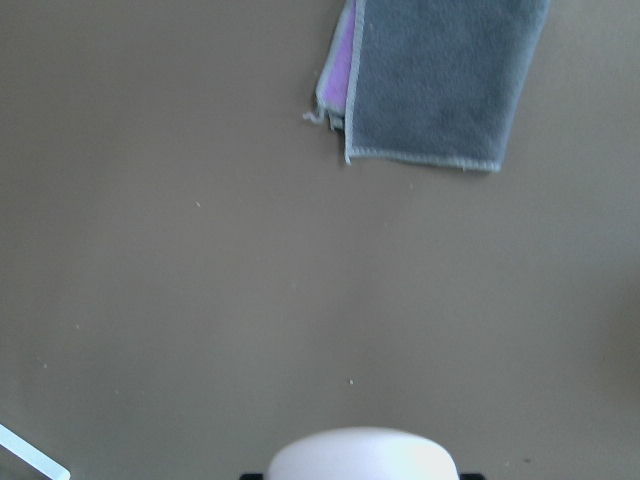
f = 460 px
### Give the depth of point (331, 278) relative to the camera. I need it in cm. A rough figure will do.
Approximately 34 centimeters.

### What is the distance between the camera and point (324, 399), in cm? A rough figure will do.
35 centimeters.

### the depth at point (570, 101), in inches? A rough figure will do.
12 inches, roughly.

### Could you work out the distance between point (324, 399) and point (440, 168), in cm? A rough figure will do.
They're about 19 centimeters apart.

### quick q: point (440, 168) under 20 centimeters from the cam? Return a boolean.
false

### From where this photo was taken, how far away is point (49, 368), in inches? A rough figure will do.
I'd say 15 inches.

